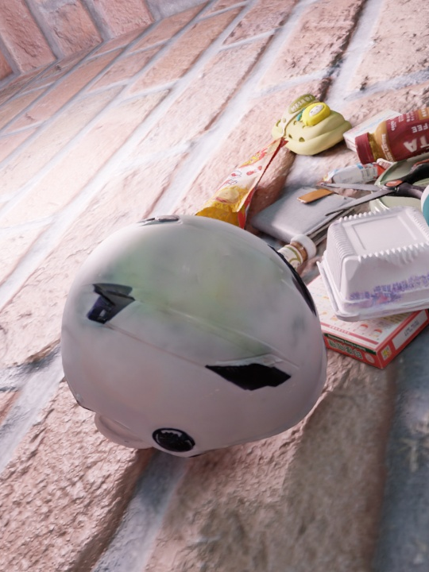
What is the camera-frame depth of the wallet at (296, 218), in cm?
98.5
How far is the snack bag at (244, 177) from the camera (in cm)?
108.1
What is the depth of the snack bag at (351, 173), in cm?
101.4
